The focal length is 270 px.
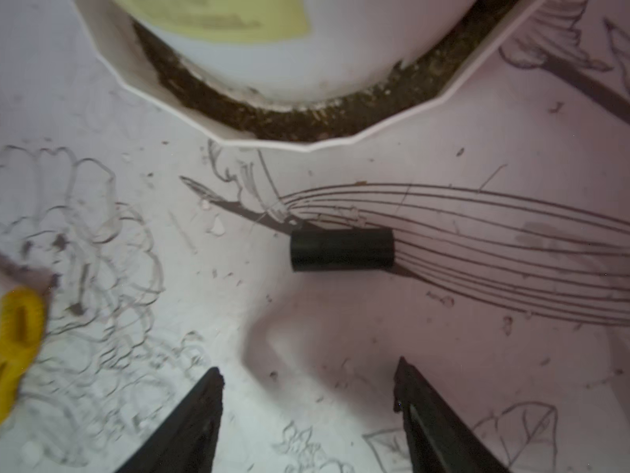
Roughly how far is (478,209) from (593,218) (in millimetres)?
34

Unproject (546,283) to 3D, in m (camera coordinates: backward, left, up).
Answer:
(-0.091, -0.077, -0.015)

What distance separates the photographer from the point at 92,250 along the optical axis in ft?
0.372

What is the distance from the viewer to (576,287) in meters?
0.090

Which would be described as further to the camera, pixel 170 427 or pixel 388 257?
pixel 388 257

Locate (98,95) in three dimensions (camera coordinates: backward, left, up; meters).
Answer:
(-0.107, 0.090, 0.055)

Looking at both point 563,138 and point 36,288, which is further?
point 36,288

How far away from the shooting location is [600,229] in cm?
8.7

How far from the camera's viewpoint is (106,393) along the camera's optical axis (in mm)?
119

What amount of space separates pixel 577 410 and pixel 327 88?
0.434 ft

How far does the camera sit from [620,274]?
88 millimetres

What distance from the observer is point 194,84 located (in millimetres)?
100

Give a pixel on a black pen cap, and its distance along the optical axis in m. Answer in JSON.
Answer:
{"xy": [341, 249], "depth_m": 0.089}

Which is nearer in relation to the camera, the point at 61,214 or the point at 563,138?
the point at 563,138

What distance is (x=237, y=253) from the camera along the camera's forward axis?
0.104 m

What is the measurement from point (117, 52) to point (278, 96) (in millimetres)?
70

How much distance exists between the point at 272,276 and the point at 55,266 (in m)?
0.101

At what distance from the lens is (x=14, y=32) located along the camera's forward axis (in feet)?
0.361
